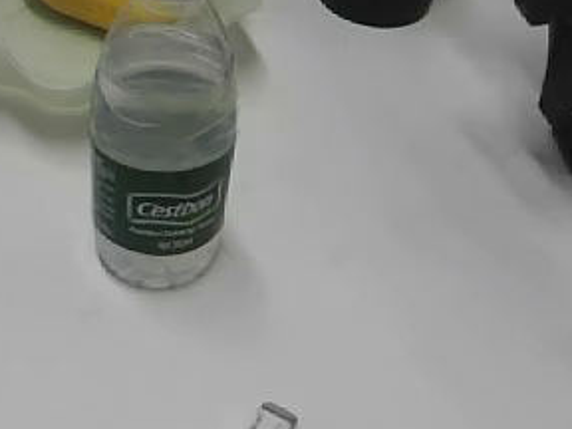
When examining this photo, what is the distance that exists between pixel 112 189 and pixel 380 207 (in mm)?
160

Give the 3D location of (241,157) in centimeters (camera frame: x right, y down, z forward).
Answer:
(-2.4, -3.0, 52.6)

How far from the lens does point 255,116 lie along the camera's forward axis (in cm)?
55.4

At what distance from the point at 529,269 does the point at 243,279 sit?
0.473ft

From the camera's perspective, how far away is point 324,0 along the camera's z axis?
646mm

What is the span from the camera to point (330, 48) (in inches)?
24.07

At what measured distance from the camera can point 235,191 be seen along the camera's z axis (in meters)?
0.507

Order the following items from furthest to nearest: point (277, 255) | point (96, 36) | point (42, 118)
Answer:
point (96, 36) → point (42, 118) → point (277, 255)

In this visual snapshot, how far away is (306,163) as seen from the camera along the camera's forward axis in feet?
1.744

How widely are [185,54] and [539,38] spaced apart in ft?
1.129

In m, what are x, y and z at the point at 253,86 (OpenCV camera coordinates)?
(-0.019, -0.075, 0.573)

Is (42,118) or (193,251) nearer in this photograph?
(193,251)

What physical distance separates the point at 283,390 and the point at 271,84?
217 millimetres

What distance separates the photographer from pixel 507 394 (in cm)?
44.0

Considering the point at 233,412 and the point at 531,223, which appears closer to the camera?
the point at 233,412

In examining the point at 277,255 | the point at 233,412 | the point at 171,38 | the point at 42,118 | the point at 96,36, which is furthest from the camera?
the point at 96,36

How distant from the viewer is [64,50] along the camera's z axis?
56.8cm

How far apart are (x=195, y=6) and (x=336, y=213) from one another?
6.72 inches

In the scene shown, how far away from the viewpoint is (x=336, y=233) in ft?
1.631

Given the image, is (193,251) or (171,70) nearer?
(171,70)

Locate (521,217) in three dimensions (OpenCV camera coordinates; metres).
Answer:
(0.122, 0.002, 0.525)

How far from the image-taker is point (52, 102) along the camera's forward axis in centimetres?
51.4

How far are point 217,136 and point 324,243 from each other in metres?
0.110
